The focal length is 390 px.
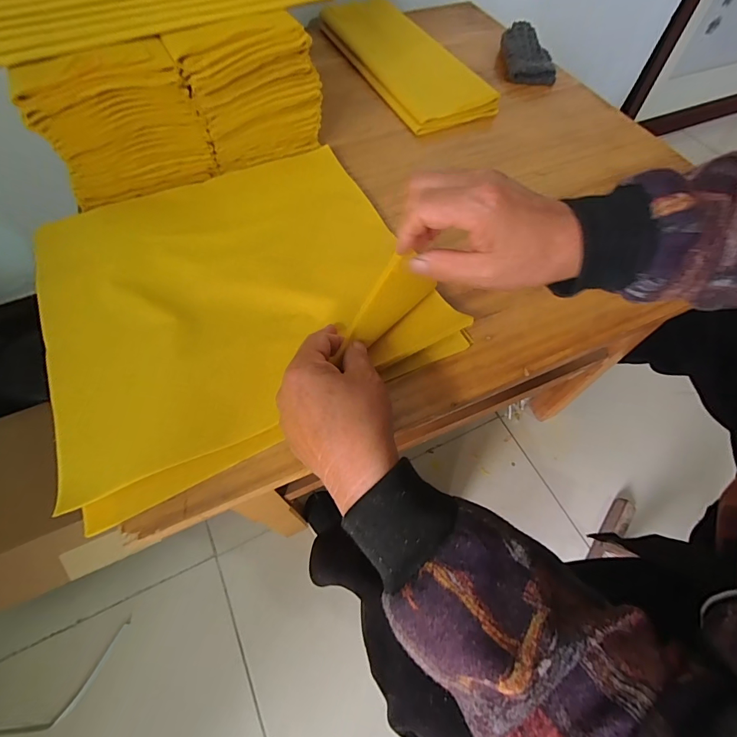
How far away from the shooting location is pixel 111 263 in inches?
13.84

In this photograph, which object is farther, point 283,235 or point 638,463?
point 638,463

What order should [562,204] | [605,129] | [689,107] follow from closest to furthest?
[562,204] < [605,129] < [689,107]

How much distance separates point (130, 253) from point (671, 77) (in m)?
1.536

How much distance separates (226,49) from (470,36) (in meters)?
0.462

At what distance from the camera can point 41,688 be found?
0.582 metres

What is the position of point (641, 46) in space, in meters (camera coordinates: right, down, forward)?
(0.714, -0.844, 1.011)

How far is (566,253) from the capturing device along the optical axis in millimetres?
242

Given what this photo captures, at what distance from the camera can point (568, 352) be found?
0.332 meters

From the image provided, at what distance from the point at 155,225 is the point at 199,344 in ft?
0.506

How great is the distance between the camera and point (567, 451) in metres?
0.758

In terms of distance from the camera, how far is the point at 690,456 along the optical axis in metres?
0.754

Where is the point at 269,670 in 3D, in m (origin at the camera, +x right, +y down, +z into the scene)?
(-0.151, 0.461, 0.589)

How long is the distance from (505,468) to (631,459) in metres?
0.244

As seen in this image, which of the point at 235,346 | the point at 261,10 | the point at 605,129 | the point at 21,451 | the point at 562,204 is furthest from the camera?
the point at 21,451

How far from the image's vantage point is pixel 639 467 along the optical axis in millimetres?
740

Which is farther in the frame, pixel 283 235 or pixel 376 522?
pixel 283 235

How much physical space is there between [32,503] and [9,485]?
0.211 ft

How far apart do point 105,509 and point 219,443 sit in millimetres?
86

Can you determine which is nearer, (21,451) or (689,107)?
(21,451)

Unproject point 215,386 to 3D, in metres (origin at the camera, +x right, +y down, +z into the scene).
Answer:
(-0.117, 0.014, 0.296)

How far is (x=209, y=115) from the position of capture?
37.7cm

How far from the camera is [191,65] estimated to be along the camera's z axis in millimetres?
341
